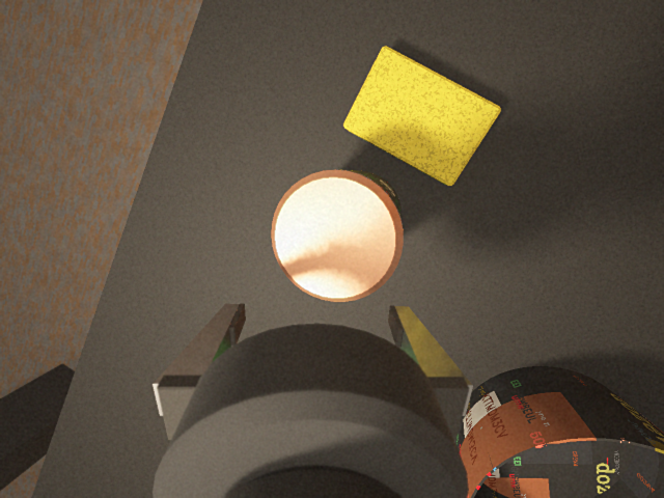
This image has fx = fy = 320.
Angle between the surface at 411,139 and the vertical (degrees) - 90 deg
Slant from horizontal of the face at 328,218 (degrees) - 0 deg
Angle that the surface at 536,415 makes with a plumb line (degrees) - 3 deg
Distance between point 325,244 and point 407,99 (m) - 0.128 meters
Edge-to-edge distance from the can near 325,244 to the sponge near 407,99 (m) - 0.019 meters
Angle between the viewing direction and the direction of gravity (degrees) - 18 deg
